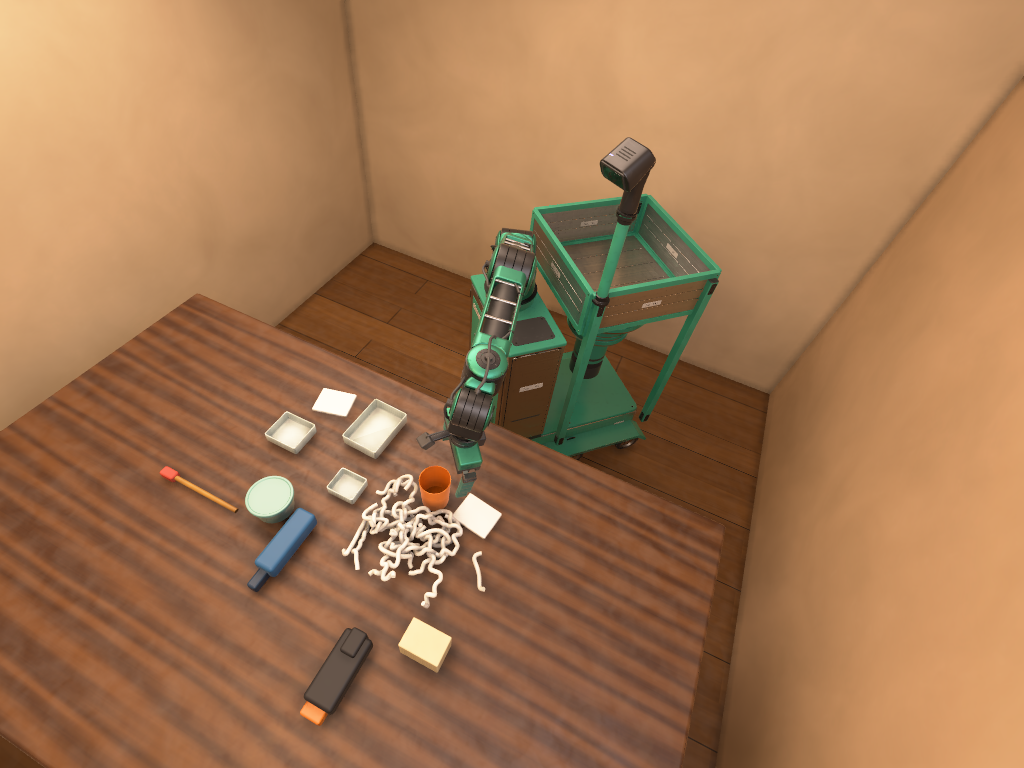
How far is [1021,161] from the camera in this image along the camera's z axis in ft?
4.367

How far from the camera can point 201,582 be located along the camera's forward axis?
1095mm

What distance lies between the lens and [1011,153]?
4.565 feet

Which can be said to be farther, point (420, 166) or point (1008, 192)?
point (420, 166)

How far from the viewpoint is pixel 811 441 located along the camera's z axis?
189.8cm

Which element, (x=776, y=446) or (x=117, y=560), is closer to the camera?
(x=117, y=560)

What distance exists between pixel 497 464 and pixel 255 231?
5.424 feet

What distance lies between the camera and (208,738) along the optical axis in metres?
0.927

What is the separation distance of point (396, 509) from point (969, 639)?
1141 mm

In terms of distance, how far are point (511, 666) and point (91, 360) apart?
177.2cm

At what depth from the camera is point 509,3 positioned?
1927mm

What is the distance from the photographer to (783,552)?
174.7 centimetres

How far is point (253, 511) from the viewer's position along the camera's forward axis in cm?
114.5

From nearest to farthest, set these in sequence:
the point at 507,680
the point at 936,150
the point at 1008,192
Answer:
1. the point at 507,680
2. the point at 1008,192
3. the point at 936,150

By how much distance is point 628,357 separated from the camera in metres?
2.717

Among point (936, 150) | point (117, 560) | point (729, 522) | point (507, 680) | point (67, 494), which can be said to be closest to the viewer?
point (507, 680)

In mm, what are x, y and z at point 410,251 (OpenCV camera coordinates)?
(-611, -798, 3044)

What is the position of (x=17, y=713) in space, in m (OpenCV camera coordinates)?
(-0.901, 0.600, 0.921)

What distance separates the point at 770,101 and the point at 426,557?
189.8 cm

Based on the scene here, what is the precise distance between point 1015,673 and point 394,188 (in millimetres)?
2877

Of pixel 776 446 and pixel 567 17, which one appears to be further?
pixel 776 446

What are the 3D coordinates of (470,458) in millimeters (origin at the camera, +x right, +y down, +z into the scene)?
(-81, 146, 989)

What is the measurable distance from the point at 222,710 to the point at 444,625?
17.11 inches
